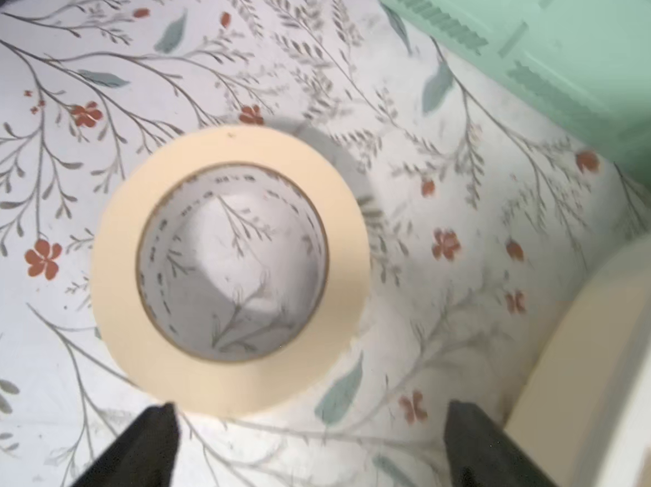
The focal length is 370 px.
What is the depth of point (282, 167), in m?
0.171
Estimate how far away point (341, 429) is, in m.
0.176
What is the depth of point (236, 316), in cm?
18.5
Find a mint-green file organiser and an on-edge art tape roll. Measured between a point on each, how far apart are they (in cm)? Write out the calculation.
Mint-green file organiser: pixel (634, 56), depth ≈ 17.5 cm
On-edge art tape roll: pixel (231, 277), depth ≈ 19.0 cm
Gap across the image ≈ 21.6 cm
Depth gap = 19.0 − 17.5 = 1.5 cm
Straight-line distance = √(gap across the image² + depth gap²) = √(21.6² + 1.5²) = 21.7 cm
